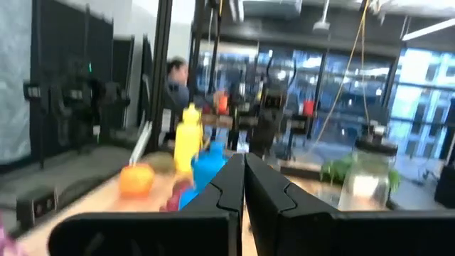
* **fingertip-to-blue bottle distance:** 14.1cm
